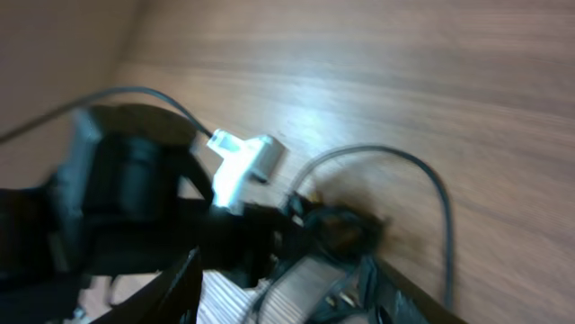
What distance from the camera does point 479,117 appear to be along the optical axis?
27.8 centimetres

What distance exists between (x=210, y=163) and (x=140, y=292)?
412mm

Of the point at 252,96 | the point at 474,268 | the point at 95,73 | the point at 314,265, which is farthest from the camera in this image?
the point at 95,73

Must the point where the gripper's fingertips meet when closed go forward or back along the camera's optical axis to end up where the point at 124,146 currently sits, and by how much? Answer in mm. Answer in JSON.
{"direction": "forward", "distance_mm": 72}

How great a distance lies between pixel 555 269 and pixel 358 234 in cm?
15.6

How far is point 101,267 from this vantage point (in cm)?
18.5

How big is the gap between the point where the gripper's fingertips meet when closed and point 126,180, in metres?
0.127

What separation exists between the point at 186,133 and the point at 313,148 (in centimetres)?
20.6

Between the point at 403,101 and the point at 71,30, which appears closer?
the point at 403,101

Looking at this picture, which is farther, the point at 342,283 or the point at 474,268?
the point at 342,283

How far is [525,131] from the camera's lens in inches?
10.08

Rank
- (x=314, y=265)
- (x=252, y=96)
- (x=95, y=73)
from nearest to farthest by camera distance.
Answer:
1. (x=314, y=265)
2. (x=252, y=96)
3. (x=95, y=73)

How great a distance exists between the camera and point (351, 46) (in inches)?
14.61

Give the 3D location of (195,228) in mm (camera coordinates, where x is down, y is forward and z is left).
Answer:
(51, 221, 68)

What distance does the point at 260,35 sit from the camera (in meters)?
0.467

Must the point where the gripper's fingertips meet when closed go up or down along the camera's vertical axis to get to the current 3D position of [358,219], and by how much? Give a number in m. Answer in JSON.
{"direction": "down", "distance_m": 0.027}

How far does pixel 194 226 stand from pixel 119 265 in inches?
2.13

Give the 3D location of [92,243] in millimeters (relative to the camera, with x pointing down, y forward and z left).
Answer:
(51, 179, 118)

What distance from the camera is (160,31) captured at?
0.648 metres

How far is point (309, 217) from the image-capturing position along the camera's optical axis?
12.91 inches

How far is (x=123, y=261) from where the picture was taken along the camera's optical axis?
19.2cm

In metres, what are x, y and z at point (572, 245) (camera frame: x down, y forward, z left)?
(0.065, 0.226, -0.225)

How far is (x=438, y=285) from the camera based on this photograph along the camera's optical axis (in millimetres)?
267

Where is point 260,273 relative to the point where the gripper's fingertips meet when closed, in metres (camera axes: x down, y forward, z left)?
(0.056, 0.141, 0.019)

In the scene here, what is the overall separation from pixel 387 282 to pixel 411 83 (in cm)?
29.5

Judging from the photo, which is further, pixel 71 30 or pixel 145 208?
pixel 71 30

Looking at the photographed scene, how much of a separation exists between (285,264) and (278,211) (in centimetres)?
5.7
